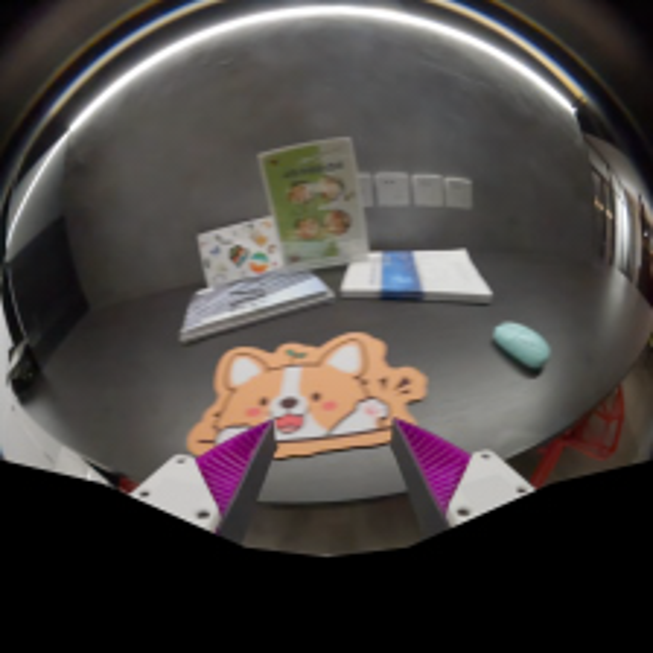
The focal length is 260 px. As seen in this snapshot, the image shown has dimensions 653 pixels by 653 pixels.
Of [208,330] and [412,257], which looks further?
[412,257]

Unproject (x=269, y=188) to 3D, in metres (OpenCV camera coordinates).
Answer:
(-0.132, -0.317, 0.516)

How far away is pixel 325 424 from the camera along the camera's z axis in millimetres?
258

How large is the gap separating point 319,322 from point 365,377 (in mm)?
158

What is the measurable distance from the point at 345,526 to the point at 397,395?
99.9 cm

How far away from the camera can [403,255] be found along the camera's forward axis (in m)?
0.606

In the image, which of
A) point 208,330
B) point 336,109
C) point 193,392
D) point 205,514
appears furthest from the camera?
point 336,109

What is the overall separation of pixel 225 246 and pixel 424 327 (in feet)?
1.713

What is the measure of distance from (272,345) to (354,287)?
0.643ft

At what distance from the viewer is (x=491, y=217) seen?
2.024ft

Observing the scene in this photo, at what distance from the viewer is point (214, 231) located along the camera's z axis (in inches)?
23.42

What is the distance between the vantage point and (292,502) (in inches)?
7.42

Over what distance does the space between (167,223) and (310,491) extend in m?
0.753

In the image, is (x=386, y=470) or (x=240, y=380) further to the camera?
(x=240, y=380)

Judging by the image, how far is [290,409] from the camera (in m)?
0.279

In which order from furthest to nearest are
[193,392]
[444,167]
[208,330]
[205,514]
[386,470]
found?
[444,167] > [208,330] > [193,392] > [386,470] > [205,514]

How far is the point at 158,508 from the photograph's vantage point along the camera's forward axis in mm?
51

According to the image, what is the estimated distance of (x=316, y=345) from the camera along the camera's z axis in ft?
1.252

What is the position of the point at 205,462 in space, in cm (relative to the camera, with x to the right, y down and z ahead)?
(-5.4, 6.0, 9.1)

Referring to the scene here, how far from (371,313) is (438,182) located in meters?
0.455

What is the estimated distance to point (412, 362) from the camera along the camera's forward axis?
0.328 meters

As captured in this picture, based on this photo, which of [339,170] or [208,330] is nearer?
[208,330]

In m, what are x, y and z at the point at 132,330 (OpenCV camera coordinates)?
(-0.487, 0.013, 0.499)
